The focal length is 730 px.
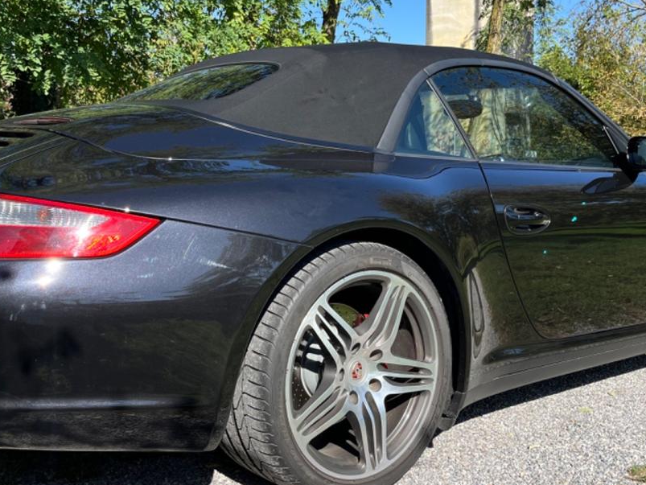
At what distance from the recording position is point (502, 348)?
2728 mm

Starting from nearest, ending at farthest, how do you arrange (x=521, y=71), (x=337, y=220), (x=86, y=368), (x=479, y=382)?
(x=86, y=368)
(x=337, y=220)
(x=479, y=382)
(x=521, y=71)

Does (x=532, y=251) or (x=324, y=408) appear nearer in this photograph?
(x=324, y=408)

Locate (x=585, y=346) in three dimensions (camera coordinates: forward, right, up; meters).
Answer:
(3.10, 1.10, -0.44)

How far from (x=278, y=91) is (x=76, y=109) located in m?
0.79

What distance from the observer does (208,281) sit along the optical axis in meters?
1.92

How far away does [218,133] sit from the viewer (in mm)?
2270

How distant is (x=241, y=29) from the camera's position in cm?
765

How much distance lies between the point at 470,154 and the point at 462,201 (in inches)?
12.2

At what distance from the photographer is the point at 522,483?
8.39 feet

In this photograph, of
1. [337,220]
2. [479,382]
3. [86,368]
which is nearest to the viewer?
[86,368]

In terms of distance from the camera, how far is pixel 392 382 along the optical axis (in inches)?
96.8

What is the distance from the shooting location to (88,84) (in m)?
7.45

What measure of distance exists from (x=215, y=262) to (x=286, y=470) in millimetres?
687

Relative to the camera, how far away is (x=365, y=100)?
2644mm

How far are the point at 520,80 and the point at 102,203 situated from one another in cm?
212

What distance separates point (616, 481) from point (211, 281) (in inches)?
65.4

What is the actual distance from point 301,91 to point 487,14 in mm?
15037

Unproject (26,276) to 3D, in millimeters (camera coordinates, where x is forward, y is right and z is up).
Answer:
(1764, -730, -83)

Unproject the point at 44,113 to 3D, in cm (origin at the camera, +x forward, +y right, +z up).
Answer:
(271, -105, 49)

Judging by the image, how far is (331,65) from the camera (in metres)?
2.80

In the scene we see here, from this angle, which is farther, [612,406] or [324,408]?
[612,406]

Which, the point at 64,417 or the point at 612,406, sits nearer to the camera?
the point at 64,417
